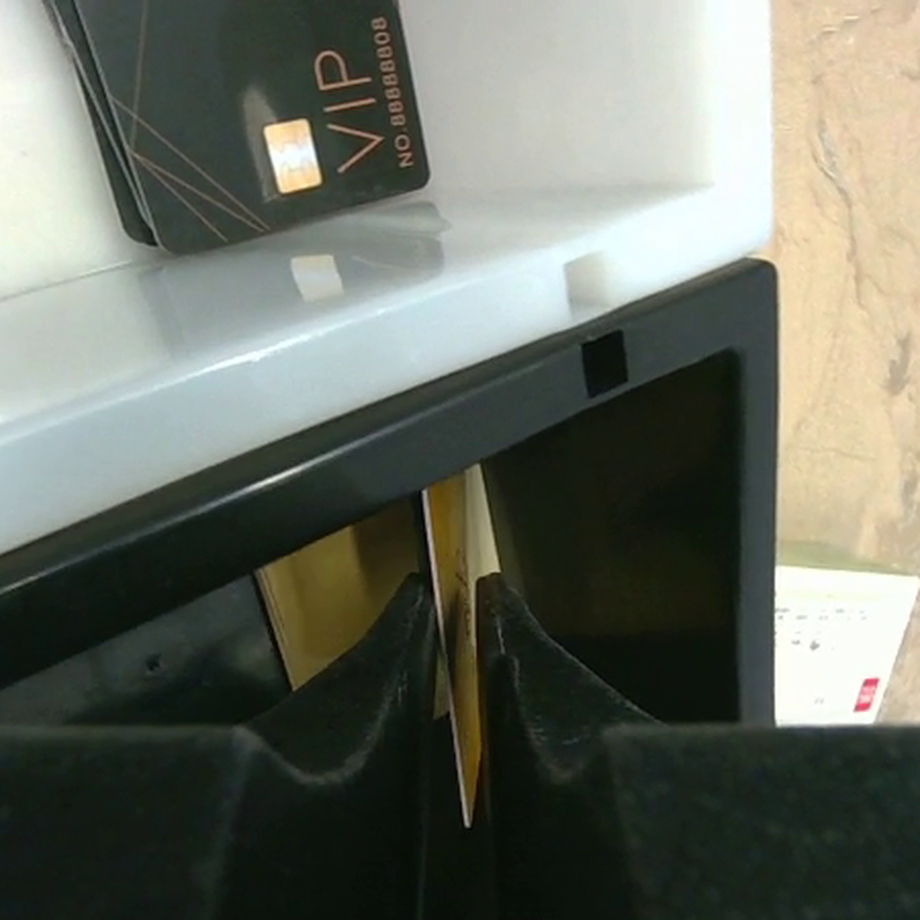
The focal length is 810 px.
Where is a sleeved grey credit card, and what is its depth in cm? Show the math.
Pixel: (254, 117)
Edge pixels: (96, 131), (410, 72)
Size in pixels = sqrt((410 - 96)^2 + (131 - 72)^2) = 319 px
Physical size ≈ 5.4 cm
Distance = focal length * physical size / size in pixels = 810 * 5.4 / 319 = 13.7 cm
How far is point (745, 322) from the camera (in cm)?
10.9
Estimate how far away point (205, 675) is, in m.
0.16
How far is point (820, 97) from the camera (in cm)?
22.5
